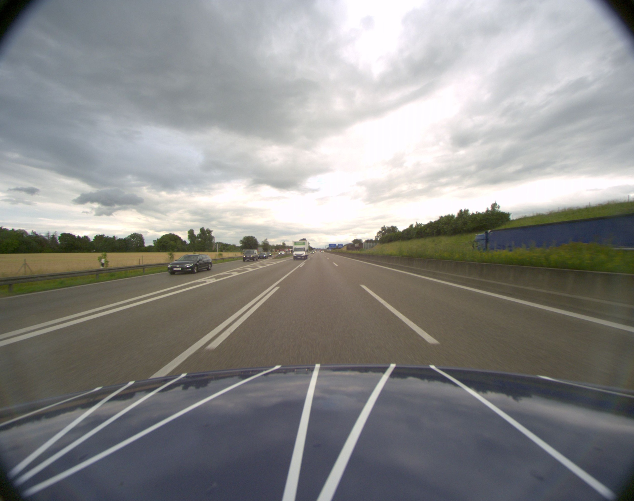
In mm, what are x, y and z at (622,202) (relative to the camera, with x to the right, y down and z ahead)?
(45982, -7551, 33604)

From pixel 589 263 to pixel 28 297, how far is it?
19.2 meters

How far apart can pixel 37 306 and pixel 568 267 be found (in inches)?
636

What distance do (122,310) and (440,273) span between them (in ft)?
42.2

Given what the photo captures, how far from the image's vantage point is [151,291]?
9.84 meters

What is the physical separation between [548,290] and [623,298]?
1435mm

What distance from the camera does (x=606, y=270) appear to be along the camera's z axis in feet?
17.8

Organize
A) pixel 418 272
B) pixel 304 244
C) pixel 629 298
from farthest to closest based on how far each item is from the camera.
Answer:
pixel 304 244
pixel 418 272
pixel 629 298

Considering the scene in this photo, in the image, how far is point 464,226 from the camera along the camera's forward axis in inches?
2436

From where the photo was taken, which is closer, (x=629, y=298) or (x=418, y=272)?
(x=629, y=298)

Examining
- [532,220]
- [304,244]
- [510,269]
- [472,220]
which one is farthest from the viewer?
[472,220]

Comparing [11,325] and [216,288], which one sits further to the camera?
[216,288]

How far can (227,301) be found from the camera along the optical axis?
25.1 ft

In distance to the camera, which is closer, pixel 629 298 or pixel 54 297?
pixel 629 298

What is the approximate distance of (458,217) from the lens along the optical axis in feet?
216

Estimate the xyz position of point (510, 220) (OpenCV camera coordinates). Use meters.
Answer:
(45.56, -7.77, 52.65)

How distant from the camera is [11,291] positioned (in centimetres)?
1126

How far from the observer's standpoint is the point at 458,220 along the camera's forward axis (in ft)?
214

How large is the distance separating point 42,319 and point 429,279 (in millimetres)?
14217

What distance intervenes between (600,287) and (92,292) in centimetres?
1702

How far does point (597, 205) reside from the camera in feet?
121

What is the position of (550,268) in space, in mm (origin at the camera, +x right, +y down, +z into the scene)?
(6519, 451, 6253)

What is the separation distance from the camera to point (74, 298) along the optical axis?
8.86 meters
